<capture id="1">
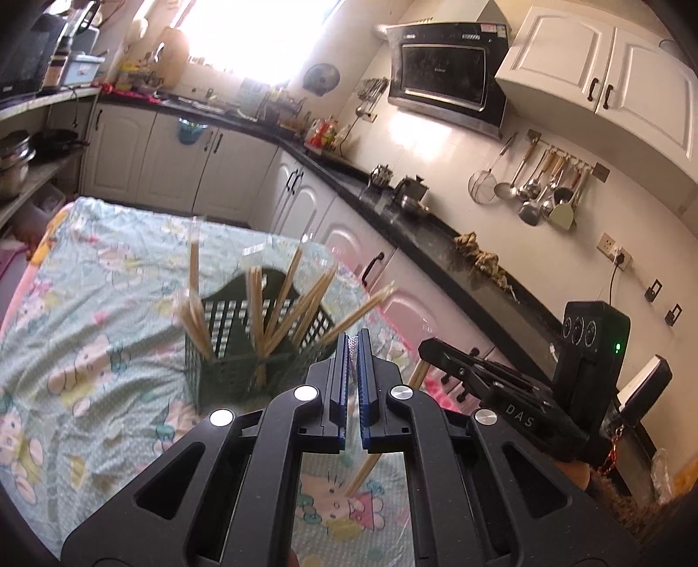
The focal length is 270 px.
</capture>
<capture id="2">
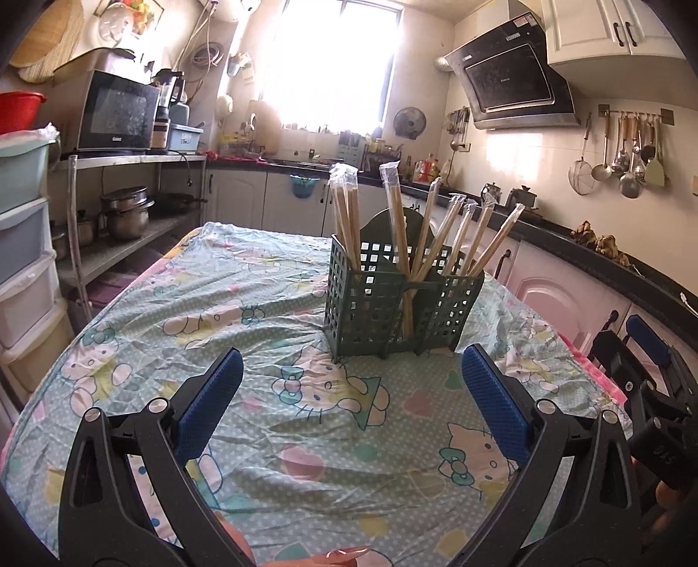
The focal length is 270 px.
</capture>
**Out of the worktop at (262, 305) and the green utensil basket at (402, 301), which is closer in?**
the green utensil basket

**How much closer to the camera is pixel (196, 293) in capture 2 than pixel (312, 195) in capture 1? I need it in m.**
0.81 m

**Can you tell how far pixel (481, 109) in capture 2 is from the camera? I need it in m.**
1.39 m

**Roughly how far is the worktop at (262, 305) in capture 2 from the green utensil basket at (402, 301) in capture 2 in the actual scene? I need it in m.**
0.18 m

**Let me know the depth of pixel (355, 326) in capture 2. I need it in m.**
0.28 m

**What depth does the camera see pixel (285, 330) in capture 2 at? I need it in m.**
0.32 m

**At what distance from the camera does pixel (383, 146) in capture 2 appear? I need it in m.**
2.07 m

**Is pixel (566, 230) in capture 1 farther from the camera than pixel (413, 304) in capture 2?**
yep

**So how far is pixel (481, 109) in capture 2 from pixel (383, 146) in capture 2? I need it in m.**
0.91 m

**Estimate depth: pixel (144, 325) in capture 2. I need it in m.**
0.26 m

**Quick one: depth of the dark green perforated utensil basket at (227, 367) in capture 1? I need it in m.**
0.24 m

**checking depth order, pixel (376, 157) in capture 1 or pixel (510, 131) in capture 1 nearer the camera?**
pixel (510, 131) in capture 1

